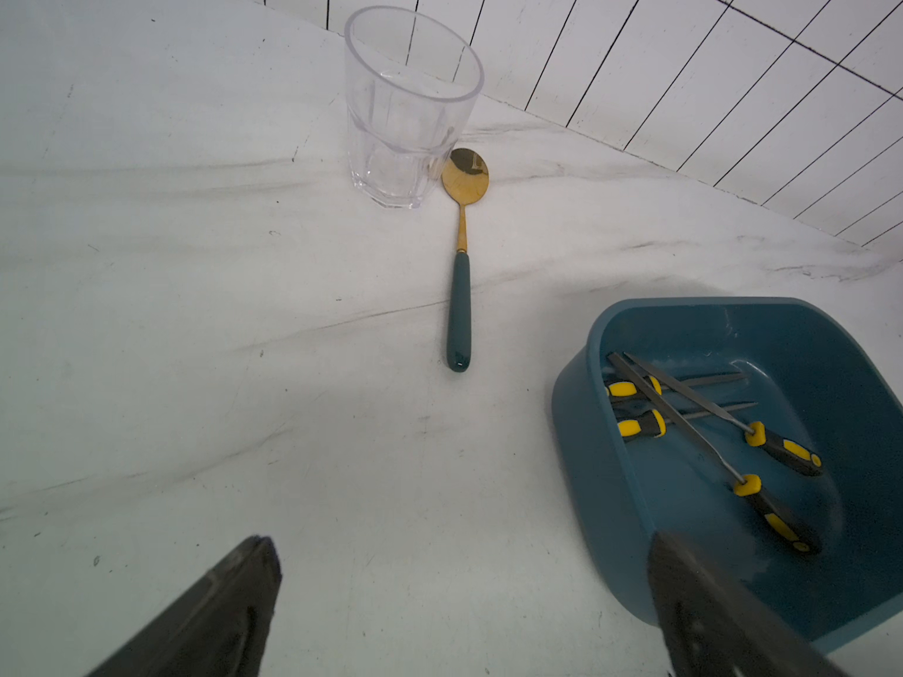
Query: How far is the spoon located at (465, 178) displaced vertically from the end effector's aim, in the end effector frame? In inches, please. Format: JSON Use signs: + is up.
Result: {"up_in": 1.8}
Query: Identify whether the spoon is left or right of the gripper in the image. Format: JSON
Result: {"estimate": "right"}
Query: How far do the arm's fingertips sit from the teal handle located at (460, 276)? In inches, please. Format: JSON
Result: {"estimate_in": 7.6}
